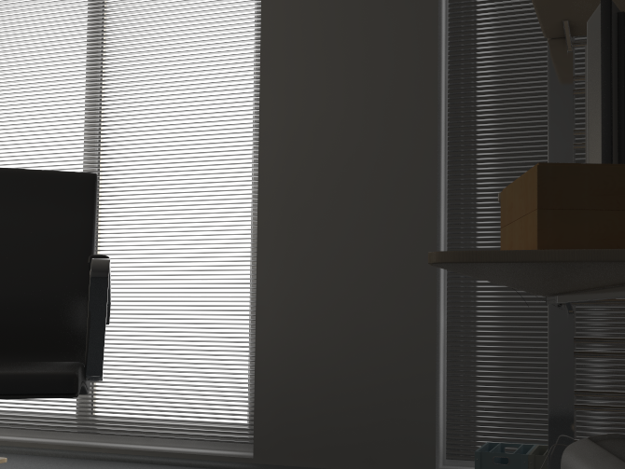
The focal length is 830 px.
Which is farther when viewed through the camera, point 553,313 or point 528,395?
point 528,395

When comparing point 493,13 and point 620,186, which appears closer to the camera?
point 620,186

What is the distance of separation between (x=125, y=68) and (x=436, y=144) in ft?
5.59

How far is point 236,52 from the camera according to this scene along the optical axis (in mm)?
3960

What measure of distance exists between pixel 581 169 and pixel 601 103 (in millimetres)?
703

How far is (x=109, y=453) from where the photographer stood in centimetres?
378

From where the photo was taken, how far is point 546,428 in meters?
3.14

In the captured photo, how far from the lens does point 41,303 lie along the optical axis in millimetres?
2158

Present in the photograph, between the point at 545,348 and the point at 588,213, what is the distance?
2265 mm

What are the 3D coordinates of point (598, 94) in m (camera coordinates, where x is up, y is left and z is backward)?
(0.29, -0.59, -1.68)

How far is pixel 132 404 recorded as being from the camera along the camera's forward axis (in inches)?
152

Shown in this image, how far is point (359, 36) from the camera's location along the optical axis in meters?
3.53

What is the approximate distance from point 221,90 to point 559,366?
86.1 inches

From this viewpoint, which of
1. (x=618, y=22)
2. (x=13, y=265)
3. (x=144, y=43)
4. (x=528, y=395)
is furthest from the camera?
(x=144, y=43)

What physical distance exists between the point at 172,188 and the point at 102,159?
44cm

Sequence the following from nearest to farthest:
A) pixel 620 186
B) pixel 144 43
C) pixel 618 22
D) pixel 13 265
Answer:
pixel 620 186 < pixel 618 22 < pixel 13 265 < pixel 144 43

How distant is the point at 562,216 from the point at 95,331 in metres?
1.20

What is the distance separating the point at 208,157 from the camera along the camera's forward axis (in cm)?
385

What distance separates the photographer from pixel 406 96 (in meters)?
3.42

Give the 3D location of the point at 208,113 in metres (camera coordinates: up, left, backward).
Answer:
(0.55, 0.47, -3.84)

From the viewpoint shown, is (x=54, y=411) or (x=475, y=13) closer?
(x=475, y=13)

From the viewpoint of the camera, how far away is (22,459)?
3799mm

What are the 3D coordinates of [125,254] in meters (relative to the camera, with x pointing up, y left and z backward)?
(-0.09, 0.87, -3.93)
